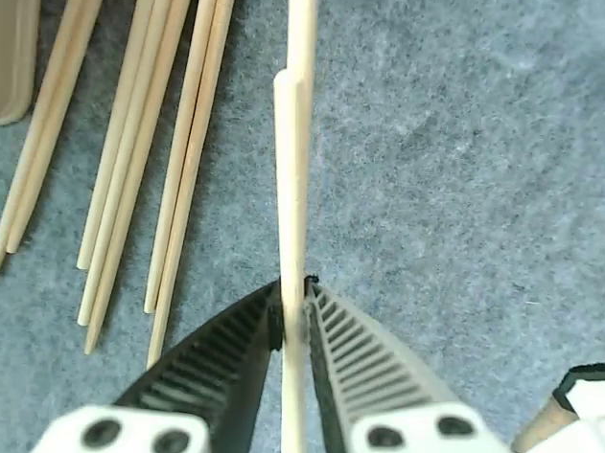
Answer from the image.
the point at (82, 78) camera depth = 16.4 cm
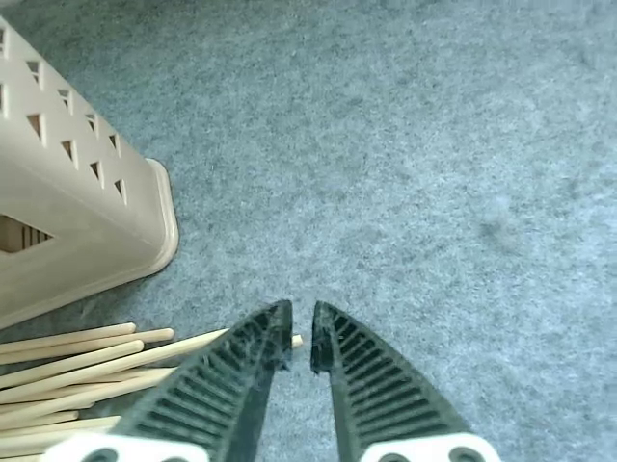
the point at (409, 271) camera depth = 20.3 cm
